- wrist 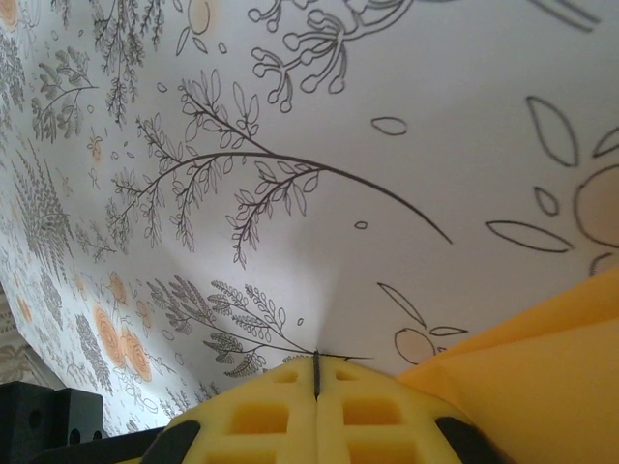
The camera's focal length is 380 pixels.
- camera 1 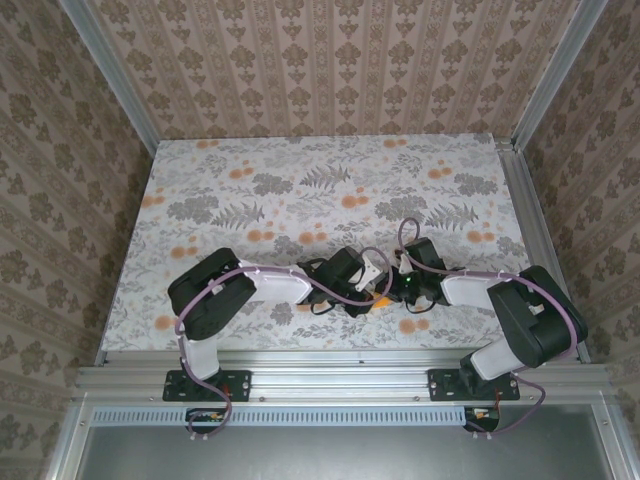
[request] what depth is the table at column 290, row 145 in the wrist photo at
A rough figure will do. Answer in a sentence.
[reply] In camera coordinates, the table at column 290, row 145 in the wrist photo has a depth of 0.08 meters.
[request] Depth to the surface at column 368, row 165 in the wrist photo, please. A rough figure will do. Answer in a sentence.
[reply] The z-distance from the camera to the surface at column 368, row 165 in the wrist photo is 0.07 meters.
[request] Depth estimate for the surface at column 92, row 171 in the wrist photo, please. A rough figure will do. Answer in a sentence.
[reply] The surface at column 92, row 171 in the wrist photo appears at a camera distance of 0.17 meters.
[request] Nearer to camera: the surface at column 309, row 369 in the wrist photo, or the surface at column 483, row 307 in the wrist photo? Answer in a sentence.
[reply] Looking at the surface at column 309, row 369 in the wrist photo and the surface at column 483, row 307 in the wrist photo, what sits nearer the lens is the surface at column 483, row 307 in the wrist photo.
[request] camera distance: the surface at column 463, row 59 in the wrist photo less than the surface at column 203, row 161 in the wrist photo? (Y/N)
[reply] Y
